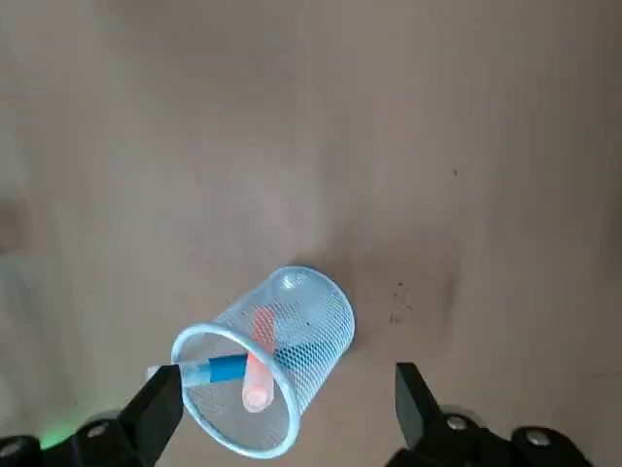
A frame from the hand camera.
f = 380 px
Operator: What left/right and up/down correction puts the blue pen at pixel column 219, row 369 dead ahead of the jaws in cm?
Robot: The move is 4.9cm left and 3.7cm down.
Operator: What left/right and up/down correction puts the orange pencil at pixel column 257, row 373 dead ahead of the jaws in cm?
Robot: The move is 2.0cm left and 2.2cm down.
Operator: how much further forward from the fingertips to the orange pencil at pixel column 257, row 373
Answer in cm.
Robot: 3.8cm or so.
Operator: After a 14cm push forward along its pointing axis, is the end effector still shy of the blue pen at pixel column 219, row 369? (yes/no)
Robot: No.
